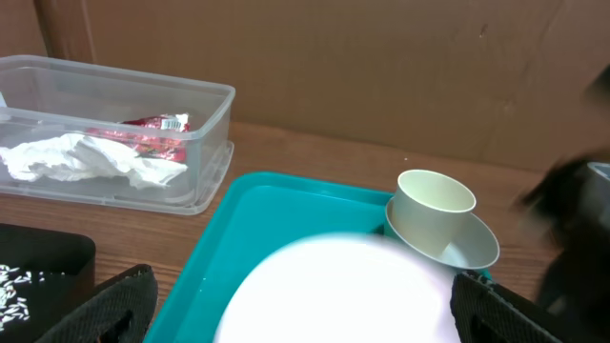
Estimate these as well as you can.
The distance between the lens and the surface at (233, 54) is 55.8 cm.
The segment joining the surface at (14, 105) and the surface at (151, 297) has a length of 51.2 cm.
The surface at (14, 105) sits 43.0 cm from the camera.
